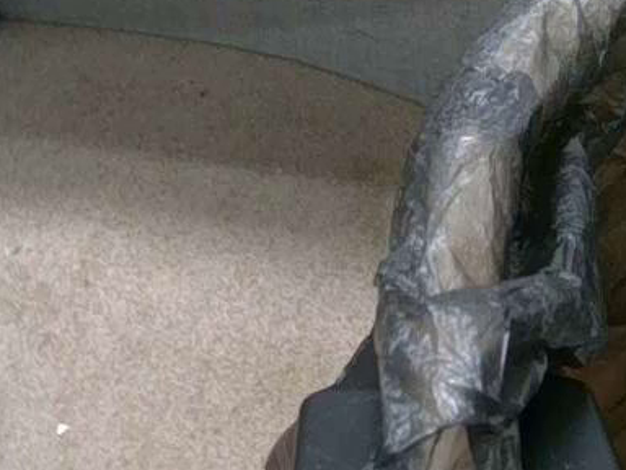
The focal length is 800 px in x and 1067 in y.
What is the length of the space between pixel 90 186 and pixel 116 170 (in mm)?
27

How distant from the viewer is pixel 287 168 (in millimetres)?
753

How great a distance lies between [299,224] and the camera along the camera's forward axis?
715 millimetres

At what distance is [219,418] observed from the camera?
62.0cm

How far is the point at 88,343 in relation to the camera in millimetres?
681

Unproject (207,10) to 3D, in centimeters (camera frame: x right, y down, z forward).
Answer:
(-10.4, -16.8, 82.4)

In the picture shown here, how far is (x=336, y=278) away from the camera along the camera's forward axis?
67.6cm

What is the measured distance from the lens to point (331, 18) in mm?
767

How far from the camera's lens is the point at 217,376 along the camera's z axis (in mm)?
642

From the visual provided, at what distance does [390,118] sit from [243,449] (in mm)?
294

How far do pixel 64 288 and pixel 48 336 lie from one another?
0.041 m

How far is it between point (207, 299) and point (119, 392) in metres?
0.093

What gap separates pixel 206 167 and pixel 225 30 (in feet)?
0.412

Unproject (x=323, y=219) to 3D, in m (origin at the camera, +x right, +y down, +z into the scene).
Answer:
(0.011, -0.009, 0.715)

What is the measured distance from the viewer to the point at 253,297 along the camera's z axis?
0.680 meters

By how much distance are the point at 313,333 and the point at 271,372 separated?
0.043 metres

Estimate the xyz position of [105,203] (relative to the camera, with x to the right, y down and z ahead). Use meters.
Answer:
(-0.193, -0.021, 0.766)

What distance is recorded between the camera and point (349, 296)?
661mm
